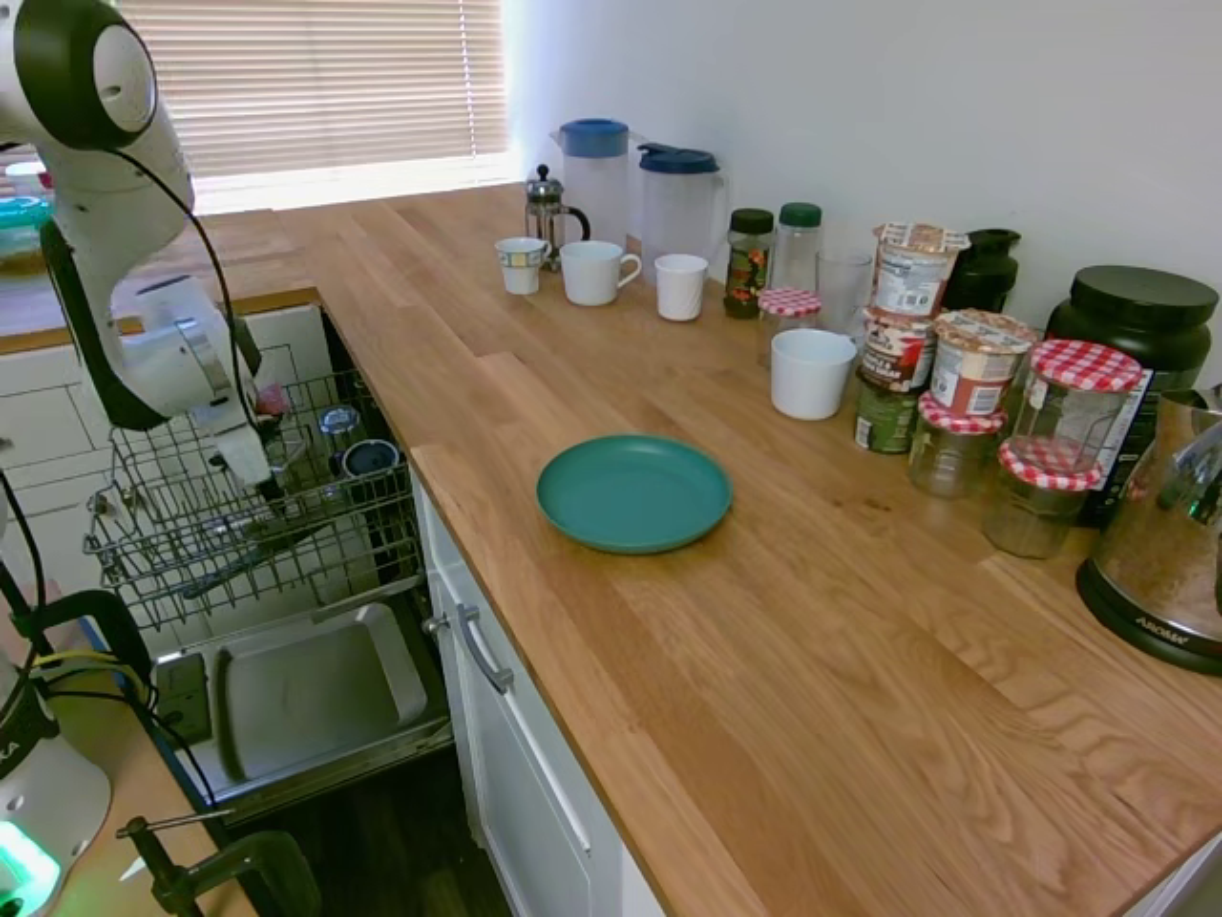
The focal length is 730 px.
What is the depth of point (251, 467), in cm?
94.5
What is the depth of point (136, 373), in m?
0.802
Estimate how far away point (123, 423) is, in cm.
81.3
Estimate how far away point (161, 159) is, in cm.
67.7
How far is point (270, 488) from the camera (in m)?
1.055
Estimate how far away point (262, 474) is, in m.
0.956
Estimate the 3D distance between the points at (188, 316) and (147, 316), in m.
0.069
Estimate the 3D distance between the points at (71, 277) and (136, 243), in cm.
7.0
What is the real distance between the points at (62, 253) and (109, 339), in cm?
10.6
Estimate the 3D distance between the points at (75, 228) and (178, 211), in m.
0.085
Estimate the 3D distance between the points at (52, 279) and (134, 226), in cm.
10.1
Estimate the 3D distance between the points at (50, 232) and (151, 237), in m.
0.083
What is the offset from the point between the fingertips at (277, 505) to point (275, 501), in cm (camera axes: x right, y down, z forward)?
0.4, -0.7, -1.6
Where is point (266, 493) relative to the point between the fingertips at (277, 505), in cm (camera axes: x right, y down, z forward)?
-0.2, -1.8, -3.1
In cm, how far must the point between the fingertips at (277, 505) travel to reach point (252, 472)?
15.2
